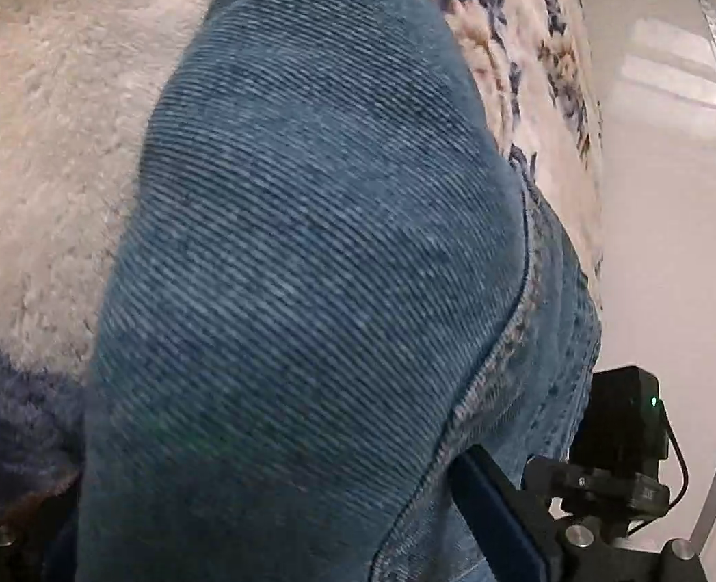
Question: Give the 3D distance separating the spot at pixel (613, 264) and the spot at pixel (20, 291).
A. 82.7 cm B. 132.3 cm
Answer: A.

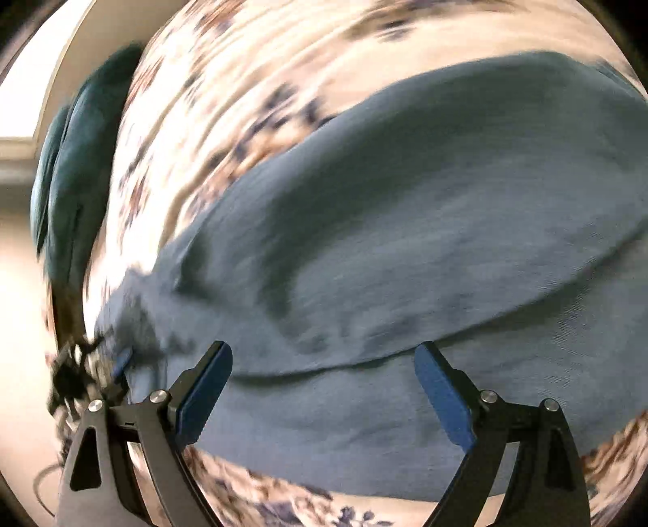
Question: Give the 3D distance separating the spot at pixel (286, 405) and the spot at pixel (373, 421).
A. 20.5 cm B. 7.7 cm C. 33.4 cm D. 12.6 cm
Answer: B.

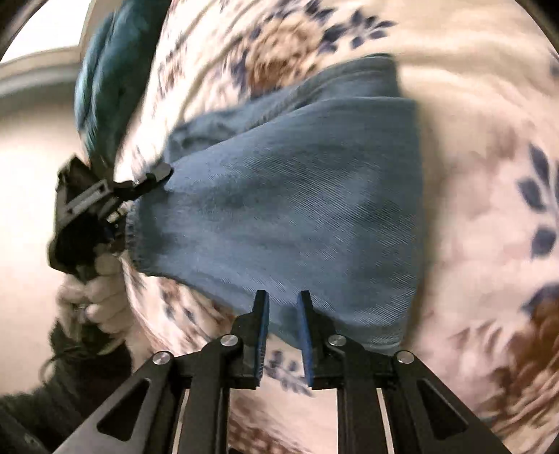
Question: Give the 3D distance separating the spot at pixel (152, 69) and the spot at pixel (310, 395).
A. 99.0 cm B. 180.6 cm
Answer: A.

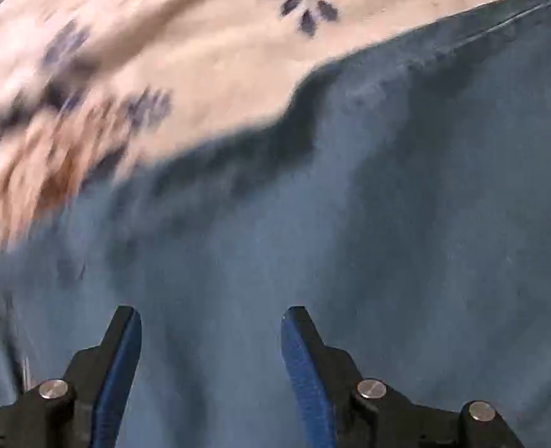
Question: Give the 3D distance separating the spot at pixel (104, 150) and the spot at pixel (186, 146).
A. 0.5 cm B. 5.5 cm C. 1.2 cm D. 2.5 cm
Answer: B.

